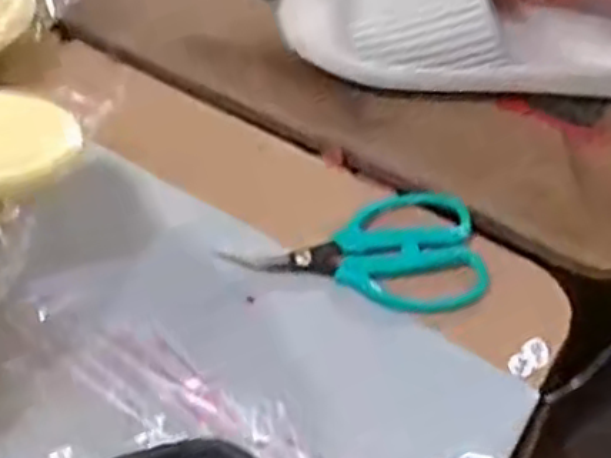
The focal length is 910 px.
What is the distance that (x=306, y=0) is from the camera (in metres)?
0.66

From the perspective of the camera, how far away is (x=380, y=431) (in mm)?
452

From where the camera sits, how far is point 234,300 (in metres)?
0.50

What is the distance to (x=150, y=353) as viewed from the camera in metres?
0.48

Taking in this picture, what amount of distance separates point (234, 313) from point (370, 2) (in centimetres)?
25.7

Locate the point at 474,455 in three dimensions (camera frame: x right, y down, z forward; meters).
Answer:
(0.085, 0.114, 0.447)

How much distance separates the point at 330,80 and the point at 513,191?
151 millimetres

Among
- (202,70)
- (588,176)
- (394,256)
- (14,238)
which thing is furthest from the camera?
(202,70)

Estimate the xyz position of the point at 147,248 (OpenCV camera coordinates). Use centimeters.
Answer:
(-8.8, 1.2, 51.7)

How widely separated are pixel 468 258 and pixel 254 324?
129mm

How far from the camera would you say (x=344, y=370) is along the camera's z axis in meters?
0.48

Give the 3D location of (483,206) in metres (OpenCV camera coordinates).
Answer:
(0.114, -0.015, 0.576)

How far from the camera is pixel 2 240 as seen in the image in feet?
1.46

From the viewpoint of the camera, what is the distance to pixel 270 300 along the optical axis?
505mm

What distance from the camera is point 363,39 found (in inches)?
24.61

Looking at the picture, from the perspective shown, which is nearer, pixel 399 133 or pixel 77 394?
pixel 77 394

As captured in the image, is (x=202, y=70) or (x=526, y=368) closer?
(x=526, y=368)

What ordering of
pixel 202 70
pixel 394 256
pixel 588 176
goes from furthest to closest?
1. pixel 202 70
2. pixel 588 176
3. pixel 394 256

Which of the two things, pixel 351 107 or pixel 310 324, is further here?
pixel 351 107

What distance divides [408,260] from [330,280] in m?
0.05

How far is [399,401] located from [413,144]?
0.20m

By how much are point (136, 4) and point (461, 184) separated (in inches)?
10.85

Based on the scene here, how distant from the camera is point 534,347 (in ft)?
1.61
